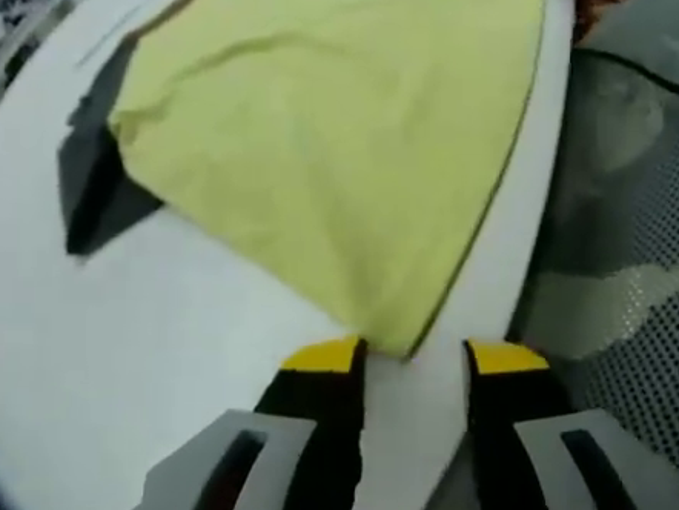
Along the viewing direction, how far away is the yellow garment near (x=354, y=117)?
17 centimeters
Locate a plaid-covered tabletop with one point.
I don't see the plaid-covered tabletop anywhere in the frame.
